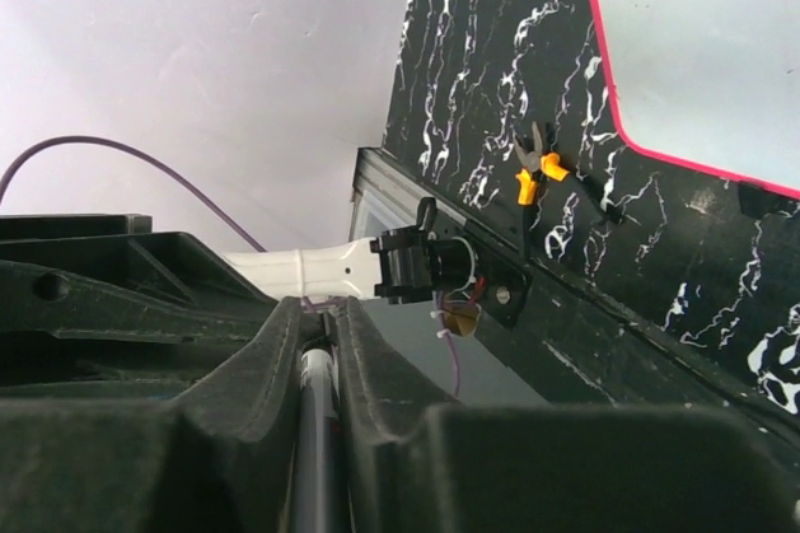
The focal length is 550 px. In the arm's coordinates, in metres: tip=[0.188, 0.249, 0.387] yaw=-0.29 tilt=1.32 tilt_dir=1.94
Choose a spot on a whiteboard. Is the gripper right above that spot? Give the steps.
Whiteboard: pixel (729, 23)
Going straight down, the gripper lands: right of the image
Error right in the image ≈ -0.057 m
Error up in the image ≈ 0.136 m
Image right, in the arm's axes = (cos(yaw), sin(yaw)) = (cos(-0.29), sin(-0.29)) = (0.958, -0.286)
Image up, in the arm's axes = (-sin(yaw), cos(yaw)) = (0.286, 0.958)
Move = error right · image right + error up · image up = -0.057 · (0.958, -0.286) + 0.136 · (0.286, 0.958) = (-0.016, 0.147) m
Goal = tip + move = (0.188, 0.249) + (-0.016, 0.147) = (0.172, 0.396) m
Length of the move = √((-0.016)² + 0.147²) = 0.148 m
Lined up (within 0.02 m)? 0.148 ≥ 0.02, so no
